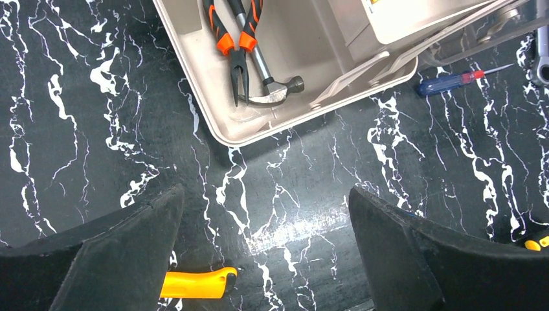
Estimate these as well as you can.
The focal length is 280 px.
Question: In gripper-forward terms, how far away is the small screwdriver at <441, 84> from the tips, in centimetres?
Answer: Something like 24.4 cm.

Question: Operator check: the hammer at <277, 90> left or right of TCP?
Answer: Right, judging by the image.

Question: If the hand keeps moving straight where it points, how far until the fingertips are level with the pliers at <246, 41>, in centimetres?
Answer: Approximately 22.7 cm.

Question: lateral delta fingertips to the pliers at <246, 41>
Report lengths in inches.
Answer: Roughly 0.9 in to the left for the pliers at <246, 41>.

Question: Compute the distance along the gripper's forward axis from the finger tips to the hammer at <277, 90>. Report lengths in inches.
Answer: Approx. 7.8 in.

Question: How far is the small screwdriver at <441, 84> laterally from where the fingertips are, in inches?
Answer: Approximately 9.5 in to the right.

